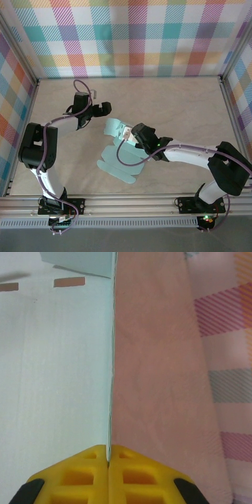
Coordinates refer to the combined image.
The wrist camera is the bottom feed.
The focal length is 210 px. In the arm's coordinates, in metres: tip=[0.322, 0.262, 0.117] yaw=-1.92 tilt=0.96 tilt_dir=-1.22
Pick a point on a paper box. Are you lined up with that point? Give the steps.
Paper box: at (34, 383)
Going straight down, the gripper lands at: (7, 432)
Error right in the picture ≈ 0.019 m
Error up in the picture ≈ 0.040 m
Picture right, in the arm's axes = (cos(yaw), sin(yaw)) = (cos(-1.92), sin(-1.92)) = (-0.342, -0.940)
Picture up, in the arm's axes = (-sin(yaw), cos(yaw)) = (0.940, -0.342)
Move = error right × picture right + error up × picture up = 0.019 × (-0.342, -0.940) + 0.040 × (0.940, -0.342) = (0.031, -0.032) m
Goal = tip + move = (0.322, 0.262) + (0.031, -0.032) = (0.353, 0.230) m
Length of the move = √(0.031² + (-0.032)²) = 0.045 m
Lined up (within 0.02 m)? 0.045 ≥ 0.02, so no
